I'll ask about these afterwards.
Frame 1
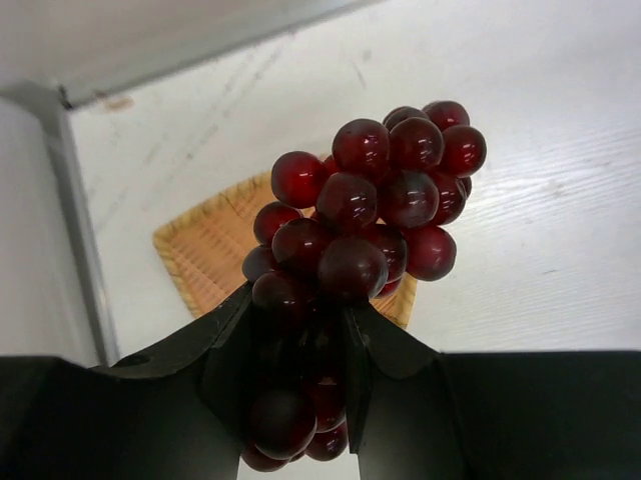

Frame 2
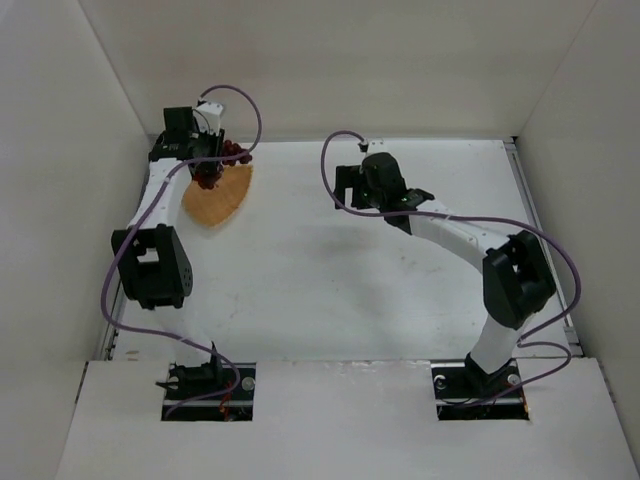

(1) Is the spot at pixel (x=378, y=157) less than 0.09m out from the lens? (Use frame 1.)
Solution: no
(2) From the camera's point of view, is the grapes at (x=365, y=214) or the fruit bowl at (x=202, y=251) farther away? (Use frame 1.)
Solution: the fruit bowl
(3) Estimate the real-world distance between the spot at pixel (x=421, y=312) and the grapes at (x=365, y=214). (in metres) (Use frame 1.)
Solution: approximately 0.227m
